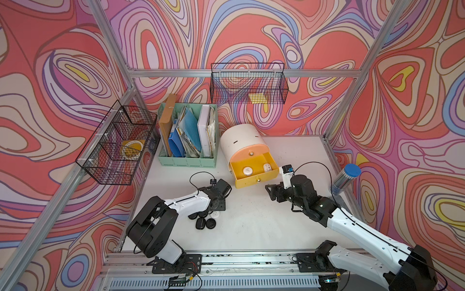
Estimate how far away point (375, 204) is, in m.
0.844
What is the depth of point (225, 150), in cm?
94.9
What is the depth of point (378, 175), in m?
0.815
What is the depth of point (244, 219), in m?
0.875
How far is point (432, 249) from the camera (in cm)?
60.5
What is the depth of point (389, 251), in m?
0.431
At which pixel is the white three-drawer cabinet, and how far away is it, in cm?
(233, 138), 92.6 cm
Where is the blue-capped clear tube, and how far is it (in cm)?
(350, 172), 81.1 cm
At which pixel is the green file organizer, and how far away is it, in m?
(212, 162), 1.017 m
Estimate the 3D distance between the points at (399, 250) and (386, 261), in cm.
4.1
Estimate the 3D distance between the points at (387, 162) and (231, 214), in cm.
73.8
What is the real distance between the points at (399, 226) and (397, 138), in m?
0.360
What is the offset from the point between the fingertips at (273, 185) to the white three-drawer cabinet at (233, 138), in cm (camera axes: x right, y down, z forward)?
-18.1, -22.4, 11.7
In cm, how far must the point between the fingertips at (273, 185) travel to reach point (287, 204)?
12.3
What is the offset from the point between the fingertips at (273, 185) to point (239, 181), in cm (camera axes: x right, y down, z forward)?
-15.6, -1.7, 0.2
